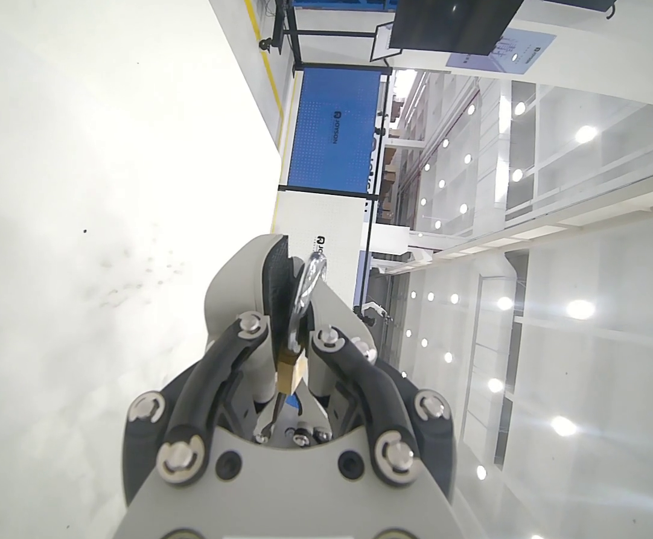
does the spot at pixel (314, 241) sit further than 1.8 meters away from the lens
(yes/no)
Yes.
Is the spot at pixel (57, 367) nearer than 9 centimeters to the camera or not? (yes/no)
No.
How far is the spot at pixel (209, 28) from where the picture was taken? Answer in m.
I'd say 0.260 meters.
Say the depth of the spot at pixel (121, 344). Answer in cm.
Depth: 21.8 centimeters.
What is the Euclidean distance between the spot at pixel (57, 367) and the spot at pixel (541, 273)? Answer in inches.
The distance is about 254.7 inches.
